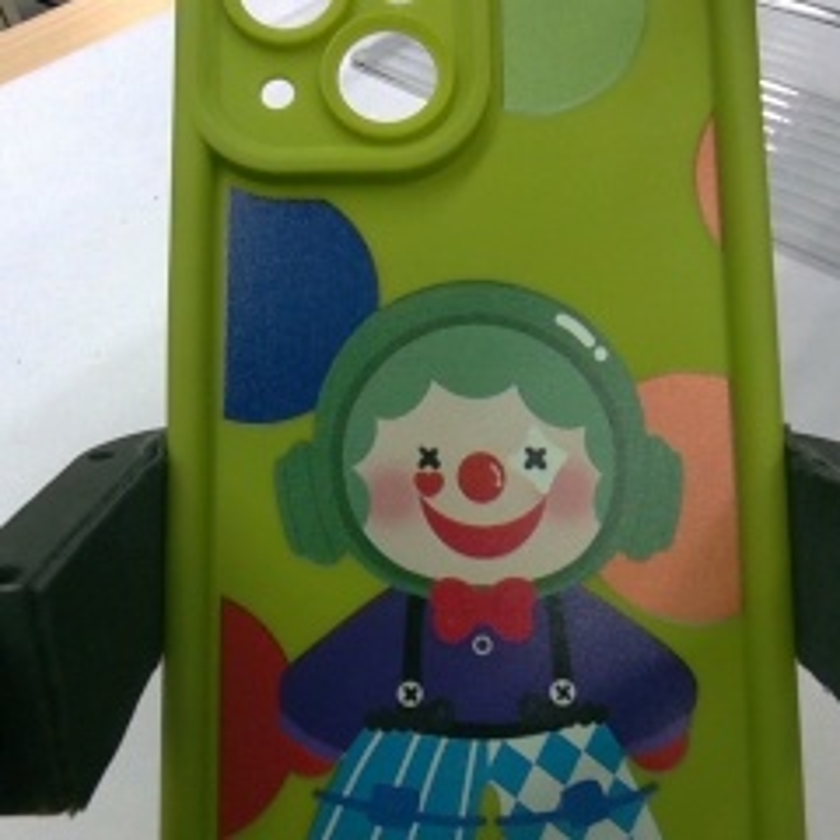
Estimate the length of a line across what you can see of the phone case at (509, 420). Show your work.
Physical span ≈ 6.8 cm
Edge pixels: (173, 420), (778, 420)
Span in pixels = 778 − 173 = 605 px
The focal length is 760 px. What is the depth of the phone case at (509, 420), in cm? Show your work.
Depth = focal length × physical span ÷ span in pixels = 760 × 6.8 ÷ 605 = 8.5 cm
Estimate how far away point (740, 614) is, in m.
0.086
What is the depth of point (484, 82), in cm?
8.6
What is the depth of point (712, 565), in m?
0.086
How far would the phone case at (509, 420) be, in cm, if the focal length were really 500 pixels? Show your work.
Depth = focal length × physical span ÷ span in pixels = 500 × 6.8 ÷ 605 = 5.6 cm
